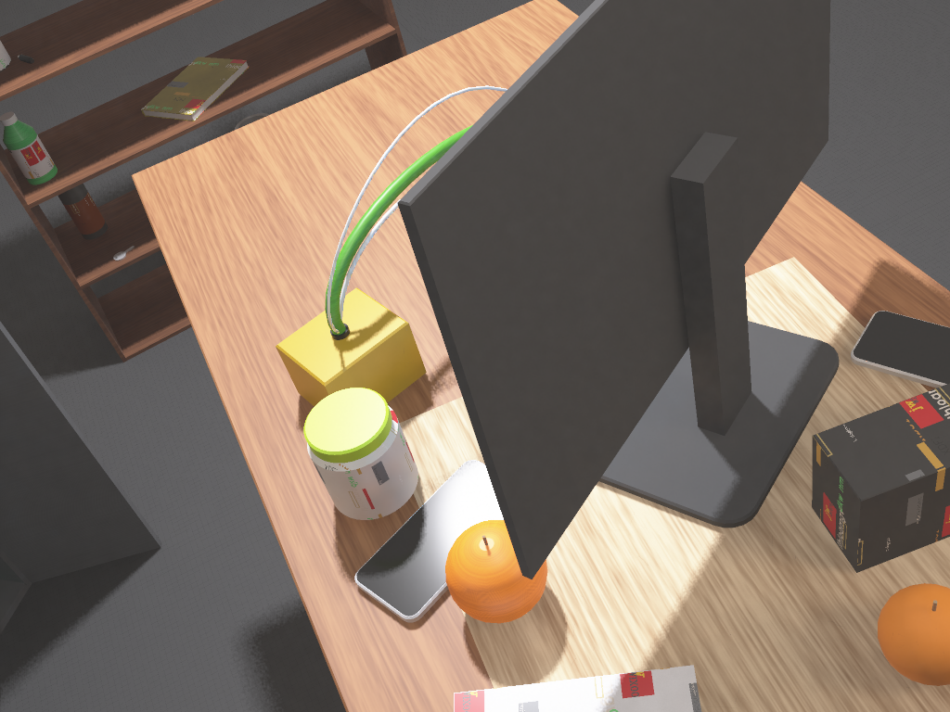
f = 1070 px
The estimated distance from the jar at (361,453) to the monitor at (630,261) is 29.3 centimeters.
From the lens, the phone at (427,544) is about 91.0 centimeters away.
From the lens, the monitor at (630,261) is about 73.5 centimeters away.
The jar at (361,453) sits 89.0 centimeters from the camera.
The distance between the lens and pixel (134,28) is 206.0 centimeters.
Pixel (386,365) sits 102.4 centimeters from the camera.
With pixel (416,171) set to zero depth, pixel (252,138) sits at 41.8 centimeters.
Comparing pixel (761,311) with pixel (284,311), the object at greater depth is pixel (284,311).
